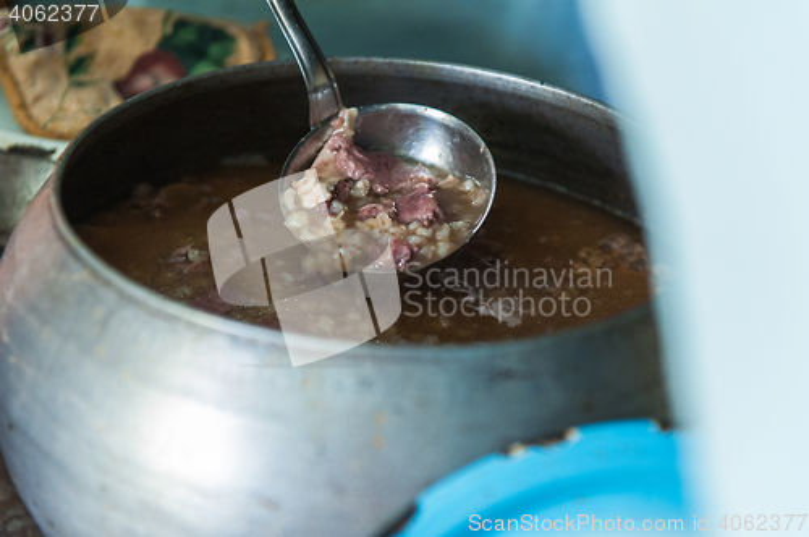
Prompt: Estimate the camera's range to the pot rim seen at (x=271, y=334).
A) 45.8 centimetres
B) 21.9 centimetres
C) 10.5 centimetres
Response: A

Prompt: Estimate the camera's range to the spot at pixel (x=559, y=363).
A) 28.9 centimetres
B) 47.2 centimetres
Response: B

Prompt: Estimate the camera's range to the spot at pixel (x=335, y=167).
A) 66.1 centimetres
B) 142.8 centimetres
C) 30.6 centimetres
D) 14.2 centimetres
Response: A

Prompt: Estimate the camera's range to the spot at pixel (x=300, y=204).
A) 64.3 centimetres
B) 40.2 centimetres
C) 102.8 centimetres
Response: A

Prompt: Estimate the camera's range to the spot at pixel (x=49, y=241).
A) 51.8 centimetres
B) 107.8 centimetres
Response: A

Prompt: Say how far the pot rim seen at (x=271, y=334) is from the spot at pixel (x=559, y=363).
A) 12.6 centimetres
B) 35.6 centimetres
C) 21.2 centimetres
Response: A

